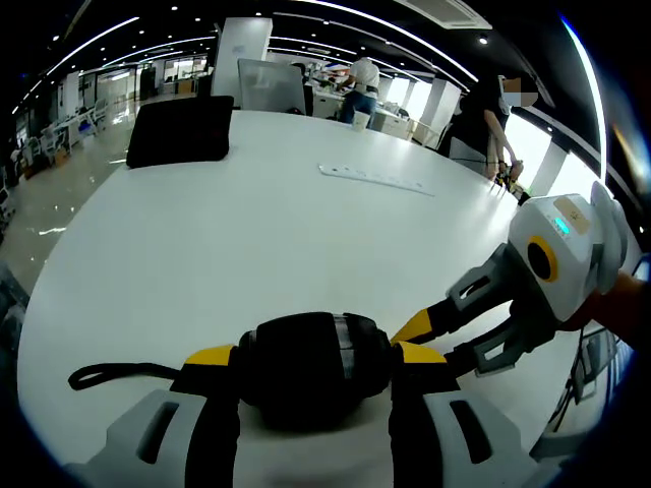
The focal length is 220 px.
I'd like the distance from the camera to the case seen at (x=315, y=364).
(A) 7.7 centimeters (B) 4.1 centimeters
A
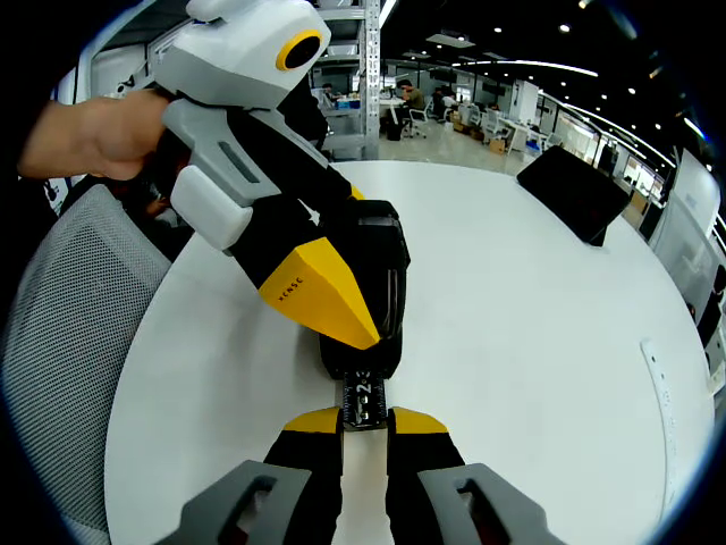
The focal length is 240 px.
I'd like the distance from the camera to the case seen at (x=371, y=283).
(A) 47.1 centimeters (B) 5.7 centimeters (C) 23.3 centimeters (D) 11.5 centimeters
D
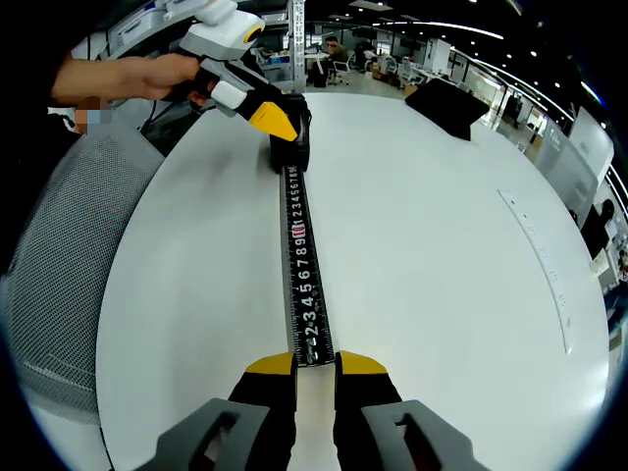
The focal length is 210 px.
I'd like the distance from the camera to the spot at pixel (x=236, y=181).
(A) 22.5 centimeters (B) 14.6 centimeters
A
